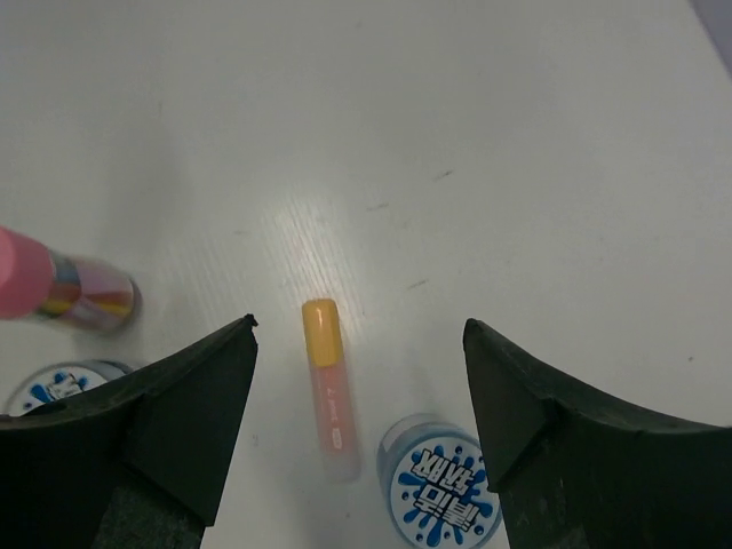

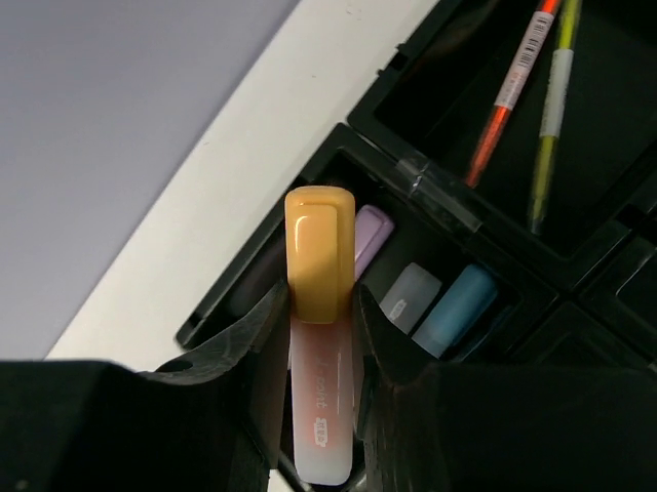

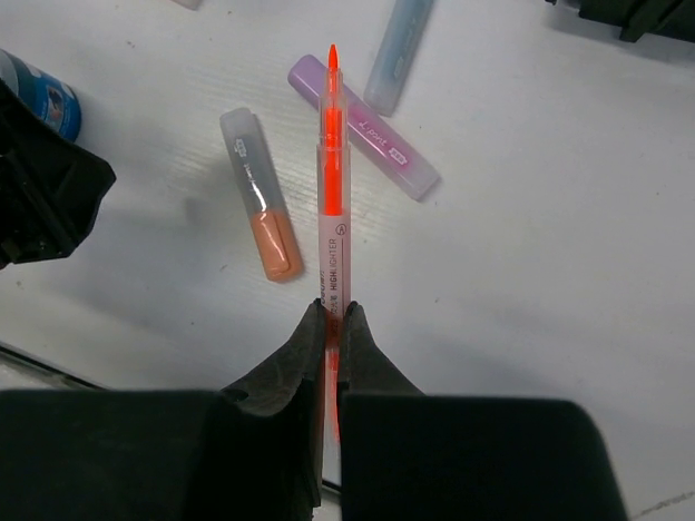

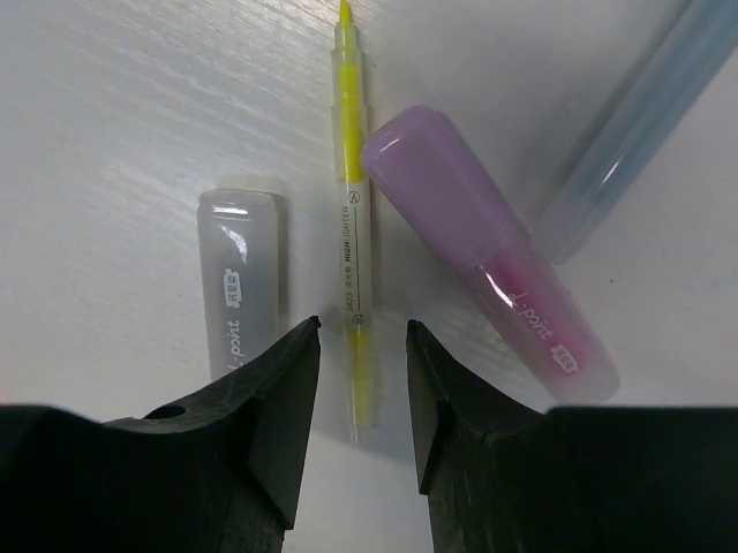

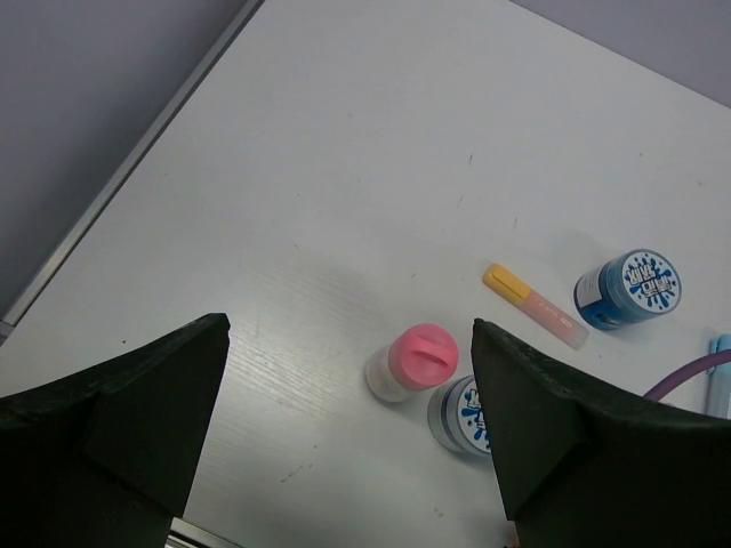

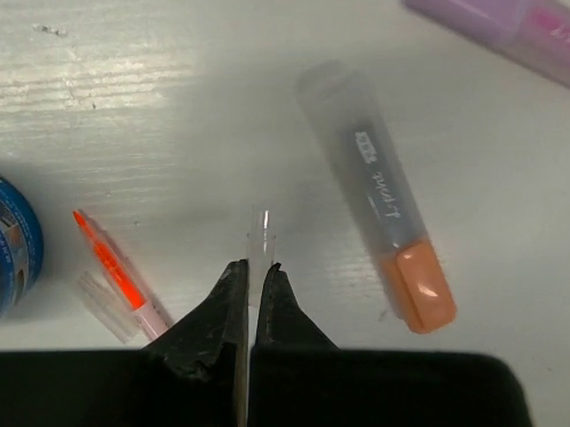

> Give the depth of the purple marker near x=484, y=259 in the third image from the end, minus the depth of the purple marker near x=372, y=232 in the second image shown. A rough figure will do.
-109 millimeters
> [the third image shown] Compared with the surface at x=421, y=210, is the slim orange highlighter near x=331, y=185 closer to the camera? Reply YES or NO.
YES
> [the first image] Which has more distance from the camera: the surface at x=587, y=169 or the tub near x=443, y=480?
the surface at x=587, y=169
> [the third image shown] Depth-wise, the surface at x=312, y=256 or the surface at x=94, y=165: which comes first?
the surface at x=94, y=165
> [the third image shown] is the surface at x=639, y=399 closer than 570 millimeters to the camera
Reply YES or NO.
YES
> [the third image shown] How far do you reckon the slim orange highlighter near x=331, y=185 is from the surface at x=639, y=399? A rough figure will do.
250 millimeters
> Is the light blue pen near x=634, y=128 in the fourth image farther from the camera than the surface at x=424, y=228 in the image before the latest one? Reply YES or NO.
NO
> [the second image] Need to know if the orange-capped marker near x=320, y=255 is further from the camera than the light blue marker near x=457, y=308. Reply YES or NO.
NO
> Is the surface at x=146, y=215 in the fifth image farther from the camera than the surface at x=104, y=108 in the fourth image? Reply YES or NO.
YES
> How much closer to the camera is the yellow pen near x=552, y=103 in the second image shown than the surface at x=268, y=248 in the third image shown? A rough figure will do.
68 millimeters
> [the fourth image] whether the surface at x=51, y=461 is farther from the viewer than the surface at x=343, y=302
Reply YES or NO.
NO
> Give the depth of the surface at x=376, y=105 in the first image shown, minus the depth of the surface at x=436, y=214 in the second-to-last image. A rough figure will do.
-124 millimeters
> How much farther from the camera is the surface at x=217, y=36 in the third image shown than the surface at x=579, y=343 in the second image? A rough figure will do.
159 millimeters
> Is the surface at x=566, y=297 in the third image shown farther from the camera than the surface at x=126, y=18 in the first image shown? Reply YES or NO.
NO
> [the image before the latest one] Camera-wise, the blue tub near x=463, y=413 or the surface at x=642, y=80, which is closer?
the blue tub near x=463, y=413
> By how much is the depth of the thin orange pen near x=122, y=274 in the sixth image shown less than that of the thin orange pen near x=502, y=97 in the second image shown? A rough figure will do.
39 millimeters
